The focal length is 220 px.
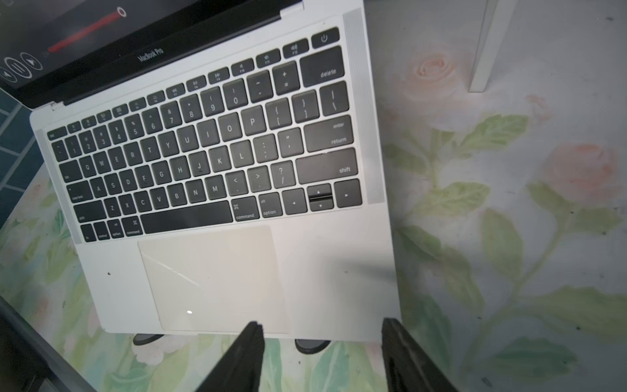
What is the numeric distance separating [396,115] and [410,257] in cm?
13.7

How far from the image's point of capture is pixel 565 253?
154 millimetres

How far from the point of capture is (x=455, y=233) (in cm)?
17.9

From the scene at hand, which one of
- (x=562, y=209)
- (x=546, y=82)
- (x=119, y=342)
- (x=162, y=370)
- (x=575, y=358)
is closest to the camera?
(x=575, y=358)

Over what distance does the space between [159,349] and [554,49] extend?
470mm

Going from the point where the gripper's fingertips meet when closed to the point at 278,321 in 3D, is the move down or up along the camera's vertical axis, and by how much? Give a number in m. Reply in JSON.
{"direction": "down", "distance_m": 0.040}

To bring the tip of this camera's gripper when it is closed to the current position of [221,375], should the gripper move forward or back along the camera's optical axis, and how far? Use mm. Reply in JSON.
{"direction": "back", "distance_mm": 29}

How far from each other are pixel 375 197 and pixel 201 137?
0.444ft

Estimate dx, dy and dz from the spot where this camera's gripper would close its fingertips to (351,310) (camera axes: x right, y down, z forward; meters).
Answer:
(0.025, 0.024, 0.066)

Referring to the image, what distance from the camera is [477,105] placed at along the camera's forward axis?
0.208m

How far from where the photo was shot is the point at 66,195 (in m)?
0.216

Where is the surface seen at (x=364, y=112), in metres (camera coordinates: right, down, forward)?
(0.030, -0.052, 0.136)

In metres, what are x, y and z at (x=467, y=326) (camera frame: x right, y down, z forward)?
(0.109, 0.083, 0.157)

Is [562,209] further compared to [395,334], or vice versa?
[562,209]

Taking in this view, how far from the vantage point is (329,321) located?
167 millimetres

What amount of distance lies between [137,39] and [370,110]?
16.6cm

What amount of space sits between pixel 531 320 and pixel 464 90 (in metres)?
0.189

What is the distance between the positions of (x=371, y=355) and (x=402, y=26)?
1.092 feet

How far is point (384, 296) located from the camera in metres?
0.153

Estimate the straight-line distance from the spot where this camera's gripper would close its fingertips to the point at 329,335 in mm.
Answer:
87

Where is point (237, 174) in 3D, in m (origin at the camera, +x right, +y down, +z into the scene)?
(-0.059, -0.019, 0.166)

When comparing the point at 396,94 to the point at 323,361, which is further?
the point at 396,94

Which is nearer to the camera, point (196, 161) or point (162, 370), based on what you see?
point (196, 161)

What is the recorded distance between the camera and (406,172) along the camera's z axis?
20.8 centimetres

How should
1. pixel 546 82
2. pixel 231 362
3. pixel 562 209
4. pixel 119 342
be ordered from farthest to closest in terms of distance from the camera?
pixel 119 342
pixel 546 82
pixel 562 209
pixel 231 362

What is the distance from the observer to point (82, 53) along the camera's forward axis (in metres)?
0.161

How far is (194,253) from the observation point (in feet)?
0.625
